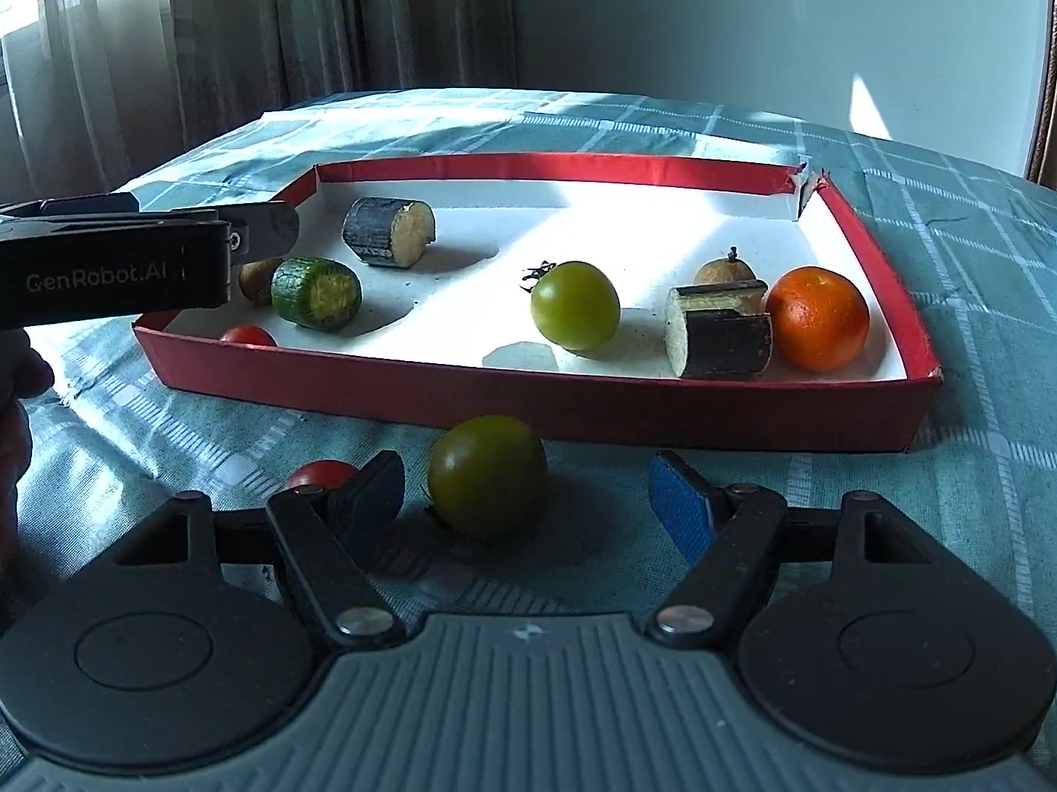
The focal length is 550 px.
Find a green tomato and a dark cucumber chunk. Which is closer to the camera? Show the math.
Green tomato: pixel (489, 464), depth ≈ 14.0 cm
Dark cucumber chunk: pixel (315, 294), depth ≈ 22.4 cm
Compare the depths: 14.0 < 22.4
Closer: green tomato
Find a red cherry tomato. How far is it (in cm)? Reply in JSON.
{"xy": [246, 340], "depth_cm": 19.4}
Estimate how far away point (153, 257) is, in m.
0.110
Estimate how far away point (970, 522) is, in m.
0.130
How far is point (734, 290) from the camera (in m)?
0.190
